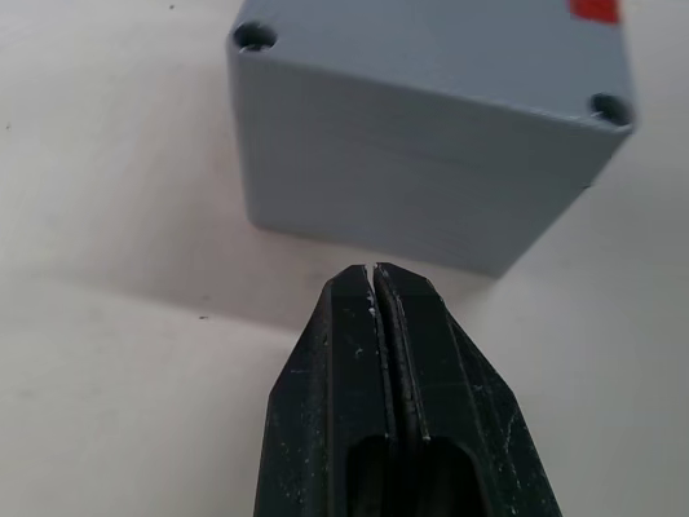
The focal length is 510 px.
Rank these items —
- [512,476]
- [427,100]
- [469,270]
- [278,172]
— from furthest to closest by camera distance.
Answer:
[469,270] → [278,172] → [427,100] → [512,476]

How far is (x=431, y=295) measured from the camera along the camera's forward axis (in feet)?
0.263

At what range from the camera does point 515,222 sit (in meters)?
0.109

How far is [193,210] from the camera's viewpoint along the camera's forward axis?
0.127m

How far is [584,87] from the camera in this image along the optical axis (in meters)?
0.087

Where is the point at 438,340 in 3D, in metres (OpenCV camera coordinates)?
(0.013, 0.011, 0.070)

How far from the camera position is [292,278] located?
0.402 ft

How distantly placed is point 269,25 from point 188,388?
7.4 centimetres

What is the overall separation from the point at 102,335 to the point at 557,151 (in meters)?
0.099

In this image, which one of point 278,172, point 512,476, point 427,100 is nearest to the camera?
point 512,476

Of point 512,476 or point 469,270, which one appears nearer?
point 512,476

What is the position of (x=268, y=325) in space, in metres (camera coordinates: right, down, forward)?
(-0.017, 0.015, 0.116)

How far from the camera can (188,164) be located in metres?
0.133

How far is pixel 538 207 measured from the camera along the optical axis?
0.338 feet

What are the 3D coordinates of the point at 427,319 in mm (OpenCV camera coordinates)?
(12, 9, 74)

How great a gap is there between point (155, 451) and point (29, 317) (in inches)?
1.64

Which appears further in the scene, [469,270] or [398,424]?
[469,270]

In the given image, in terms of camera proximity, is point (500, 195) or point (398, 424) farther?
point (500, 195)

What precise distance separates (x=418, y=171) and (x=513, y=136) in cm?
1.9

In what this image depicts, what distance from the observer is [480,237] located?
11.7 centimetres

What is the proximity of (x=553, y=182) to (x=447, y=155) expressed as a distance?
2.1cm

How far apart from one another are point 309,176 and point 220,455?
6.0 centimetres

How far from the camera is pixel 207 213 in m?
0.127
